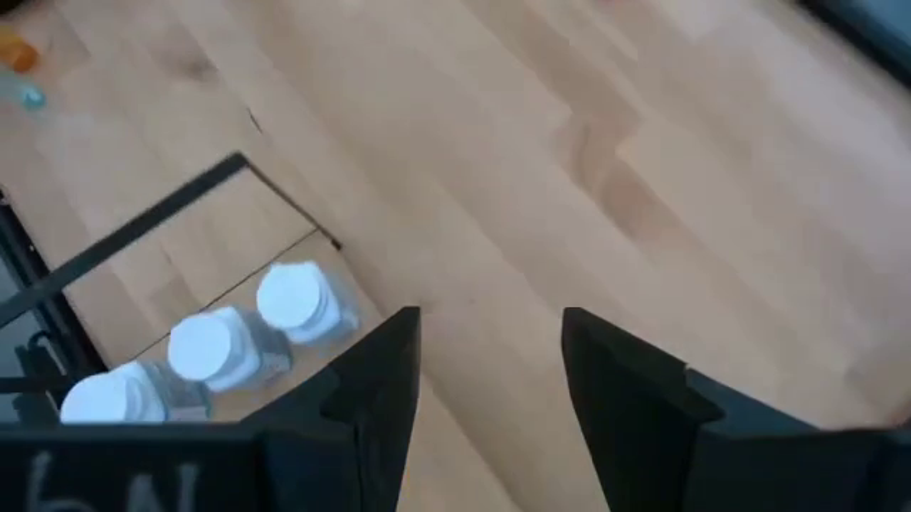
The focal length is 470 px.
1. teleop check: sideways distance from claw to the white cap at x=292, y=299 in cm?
Left 10.9 centimetres.
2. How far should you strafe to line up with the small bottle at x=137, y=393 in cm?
Left 20.3 centimetres.
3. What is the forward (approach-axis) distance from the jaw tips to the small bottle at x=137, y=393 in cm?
Around 13.5 centimetres.
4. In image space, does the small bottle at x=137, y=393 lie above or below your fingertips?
Below.
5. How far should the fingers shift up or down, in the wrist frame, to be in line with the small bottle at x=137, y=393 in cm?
Down 12.1 centimetres.
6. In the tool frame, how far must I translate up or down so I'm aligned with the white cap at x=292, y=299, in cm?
Down 6.8 centimetres.
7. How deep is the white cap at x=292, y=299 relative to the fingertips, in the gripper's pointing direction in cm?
Around 15.6 centimetres.
